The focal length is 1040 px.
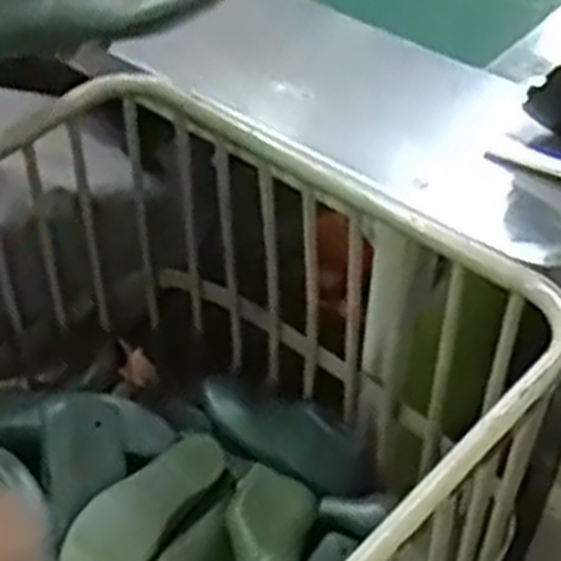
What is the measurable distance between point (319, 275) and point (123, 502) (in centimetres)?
33.1

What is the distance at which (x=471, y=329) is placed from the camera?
1035 mm

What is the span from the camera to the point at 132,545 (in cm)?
111.3

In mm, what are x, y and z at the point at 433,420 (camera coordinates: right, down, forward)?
(162, 150, 1108)

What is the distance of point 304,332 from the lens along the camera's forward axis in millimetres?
1218

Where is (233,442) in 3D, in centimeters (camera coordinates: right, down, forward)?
(-5.8, 20.2, 127.9)

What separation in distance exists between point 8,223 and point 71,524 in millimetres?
331

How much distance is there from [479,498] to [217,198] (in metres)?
0.489

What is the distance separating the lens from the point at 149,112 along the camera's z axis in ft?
3.708

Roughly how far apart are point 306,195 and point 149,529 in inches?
15.88

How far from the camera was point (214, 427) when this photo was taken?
1288 mm

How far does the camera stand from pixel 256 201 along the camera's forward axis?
1.139 m

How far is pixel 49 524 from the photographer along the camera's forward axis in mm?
1087

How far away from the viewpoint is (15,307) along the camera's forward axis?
3.978ft

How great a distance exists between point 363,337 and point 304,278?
0.316ft

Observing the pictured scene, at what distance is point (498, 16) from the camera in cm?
137.6

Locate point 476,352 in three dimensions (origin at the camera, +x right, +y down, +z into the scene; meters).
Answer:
(0.195, 0.073, 1.047)
